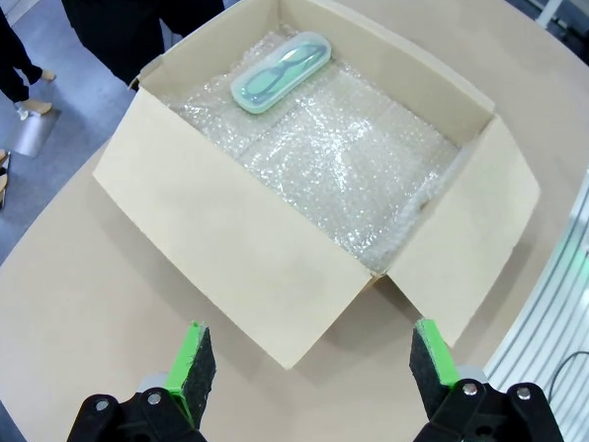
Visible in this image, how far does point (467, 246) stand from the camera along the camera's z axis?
33.9cm

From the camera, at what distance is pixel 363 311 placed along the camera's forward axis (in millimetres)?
400

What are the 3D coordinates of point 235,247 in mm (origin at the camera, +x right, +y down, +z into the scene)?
(-57, 26, 345)

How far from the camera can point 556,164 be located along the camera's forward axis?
0.464 metres

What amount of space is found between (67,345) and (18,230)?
1.458 m

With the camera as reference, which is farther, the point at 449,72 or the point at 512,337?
the point at 512,337

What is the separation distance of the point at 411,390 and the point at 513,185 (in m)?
0.269

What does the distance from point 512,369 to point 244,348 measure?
0.463 metres

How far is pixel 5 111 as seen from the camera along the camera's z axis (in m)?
1.619

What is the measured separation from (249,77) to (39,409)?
552 mm

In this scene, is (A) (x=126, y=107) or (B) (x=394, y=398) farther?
(A) (x=126, y=107)

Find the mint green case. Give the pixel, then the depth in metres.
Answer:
[280, 71], 0.467 metres

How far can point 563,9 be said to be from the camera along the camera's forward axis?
1.748 m

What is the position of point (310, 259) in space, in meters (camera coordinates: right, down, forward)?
(0.015, 0.035, 0.325)

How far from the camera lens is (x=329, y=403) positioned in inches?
14.48

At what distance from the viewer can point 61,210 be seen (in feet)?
1.454

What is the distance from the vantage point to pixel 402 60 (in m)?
0.418

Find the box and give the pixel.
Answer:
[229, 247]

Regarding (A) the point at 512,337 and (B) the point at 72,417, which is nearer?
(B) the point at 72,417
